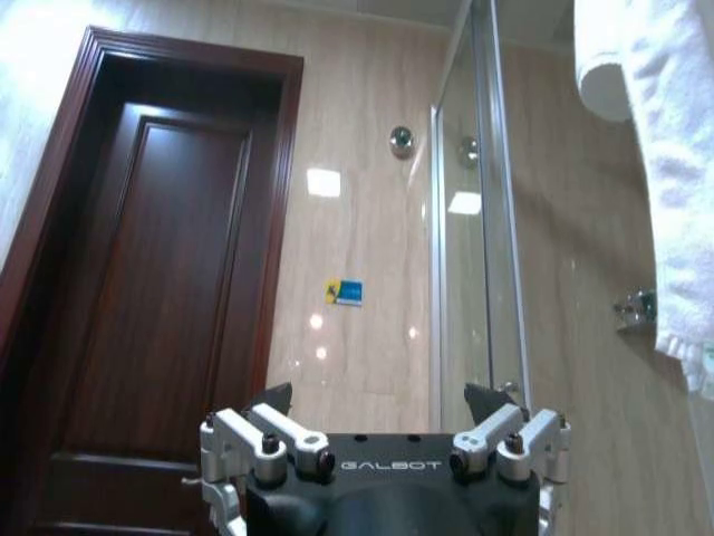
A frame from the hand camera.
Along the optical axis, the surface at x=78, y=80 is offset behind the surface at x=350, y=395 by 211 millimeters.
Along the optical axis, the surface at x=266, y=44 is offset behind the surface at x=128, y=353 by 283 millimeters.
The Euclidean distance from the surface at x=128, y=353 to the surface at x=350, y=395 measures 737 millimeters.
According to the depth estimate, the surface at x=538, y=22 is 1185 millimeters from the camera.
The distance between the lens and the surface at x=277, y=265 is 1184 millimeters.
